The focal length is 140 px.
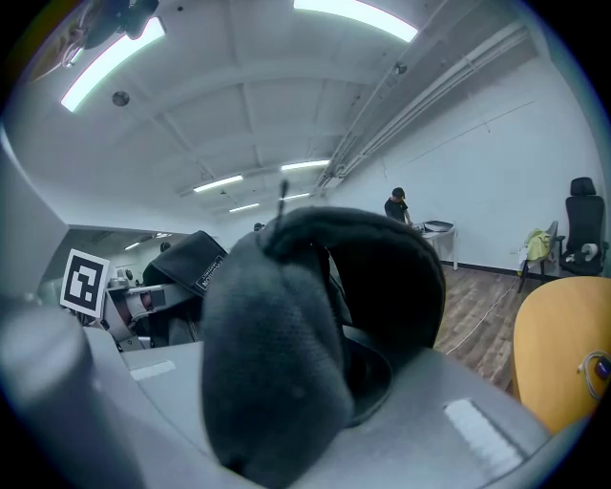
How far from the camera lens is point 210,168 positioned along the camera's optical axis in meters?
3.529

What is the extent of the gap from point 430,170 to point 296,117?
3.068m

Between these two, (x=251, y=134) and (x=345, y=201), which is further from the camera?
(x=345, y=201)

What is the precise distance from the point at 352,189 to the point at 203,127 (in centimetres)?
476.9

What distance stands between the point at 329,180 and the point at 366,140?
6.403ft

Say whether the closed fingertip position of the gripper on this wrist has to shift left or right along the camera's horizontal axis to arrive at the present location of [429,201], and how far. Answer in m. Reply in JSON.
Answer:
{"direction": "right", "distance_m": 2.507}

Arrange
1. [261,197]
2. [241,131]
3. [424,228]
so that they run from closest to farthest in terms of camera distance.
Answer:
[424,228], [241,131], [261,197]

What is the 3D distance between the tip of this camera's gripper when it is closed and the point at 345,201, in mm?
6078

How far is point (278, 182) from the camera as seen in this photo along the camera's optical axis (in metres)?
5.705

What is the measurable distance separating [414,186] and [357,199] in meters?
2.356

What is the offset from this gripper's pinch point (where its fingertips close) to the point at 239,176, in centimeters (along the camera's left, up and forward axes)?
(158.4, 171.2, 301.2)

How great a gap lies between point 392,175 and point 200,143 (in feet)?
15.299

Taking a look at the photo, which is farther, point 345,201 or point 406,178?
point 345,201

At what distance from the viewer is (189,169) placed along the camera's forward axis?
3.144 m

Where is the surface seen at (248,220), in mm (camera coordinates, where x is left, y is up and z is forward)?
(2777, 1215, 6788)

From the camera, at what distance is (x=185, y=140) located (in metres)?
2.215

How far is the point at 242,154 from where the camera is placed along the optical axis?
3.442 meters

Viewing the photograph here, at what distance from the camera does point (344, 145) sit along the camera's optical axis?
375.8 cm

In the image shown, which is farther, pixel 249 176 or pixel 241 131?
pixel 249 176

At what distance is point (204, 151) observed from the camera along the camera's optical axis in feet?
9.110

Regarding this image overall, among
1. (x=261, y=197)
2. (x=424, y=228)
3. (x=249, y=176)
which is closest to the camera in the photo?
(x=424, y=228)

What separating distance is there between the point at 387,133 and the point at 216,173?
477.2 cm

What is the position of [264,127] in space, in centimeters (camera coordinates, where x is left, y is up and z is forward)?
(93.2, 273.2, 274.8)

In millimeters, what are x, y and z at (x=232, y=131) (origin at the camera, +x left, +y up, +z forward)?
(1633, 2558, 2548)

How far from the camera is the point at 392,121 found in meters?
1.926

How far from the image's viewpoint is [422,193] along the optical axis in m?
2.407
